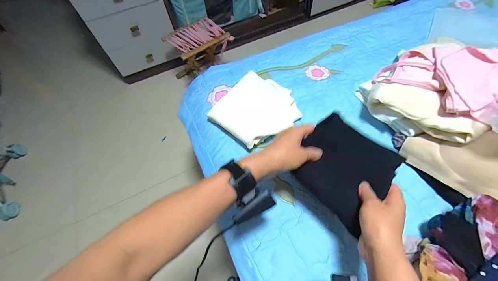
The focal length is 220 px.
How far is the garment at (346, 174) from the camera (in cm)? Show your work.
Opposite edges: (301, 142), (384, 198)
Physical size ~ 17.9 cm
Apparent size = sqrt((384 - 301)**2 + (198 - 142)**2) = 100 px
Depth = focal length * physical size / apparent size = 220 * 17.9 / 100 = 39.4 cm
